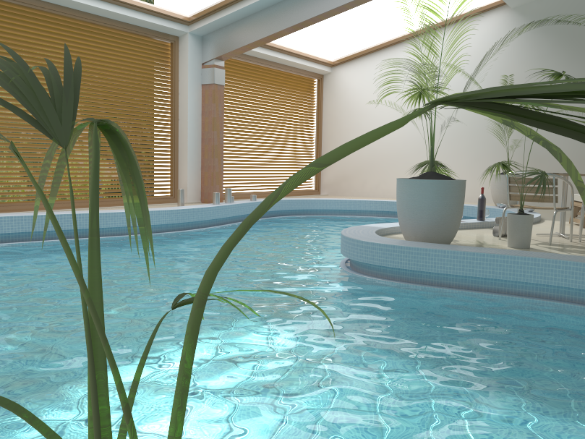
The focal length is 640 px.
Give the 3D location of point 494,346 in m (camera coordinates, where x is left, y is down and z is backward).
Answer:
(-1.16, 0.73, -3.69)

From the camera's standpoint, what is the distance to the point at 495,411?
268cm

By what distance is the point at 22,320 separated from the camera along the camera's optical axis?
401cm

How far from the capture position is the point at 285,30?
1091 centimetres

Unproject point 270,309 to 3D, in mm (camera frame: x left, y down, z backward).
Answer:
(153, 630, -4492)

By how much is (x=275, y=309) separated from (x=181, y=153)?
25.4 feet

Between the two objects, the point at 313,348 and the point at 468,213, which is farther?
the point at 468,213

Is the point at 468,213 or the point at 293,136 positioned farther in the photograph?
the point at 293,136

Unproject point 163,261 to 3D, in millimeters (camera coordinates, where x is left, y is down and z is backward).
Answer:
(1317, 430, -6546)

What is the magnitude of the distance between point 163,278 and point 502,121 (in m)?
5.37

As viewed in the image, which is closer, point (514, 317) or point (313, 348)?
point (313, 348)

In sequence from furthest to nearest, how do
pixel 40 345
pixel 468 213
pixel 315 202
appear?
pixel 315 202, pixel 468 213, pixel 40 345

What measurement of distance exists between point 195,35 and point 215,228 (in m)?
3.93

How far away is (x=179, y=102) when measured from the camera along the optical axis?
1170cm

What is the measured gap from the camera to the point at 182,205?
1048 cm

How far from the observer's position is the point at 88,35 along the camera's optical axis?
10190 mm

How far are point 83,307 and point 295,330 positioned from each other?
3649mm

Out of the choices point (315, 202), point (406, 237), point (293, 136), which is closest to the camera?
point (406, 237)

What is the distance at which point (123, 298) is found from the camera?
4740mm

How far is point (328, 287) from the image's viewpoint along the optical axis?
17.5 feet

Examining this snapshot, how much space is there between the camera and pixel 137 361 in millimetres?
3250

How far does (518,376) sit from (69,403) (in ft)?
6.90

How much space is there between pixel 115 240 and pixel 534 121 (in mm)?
8234
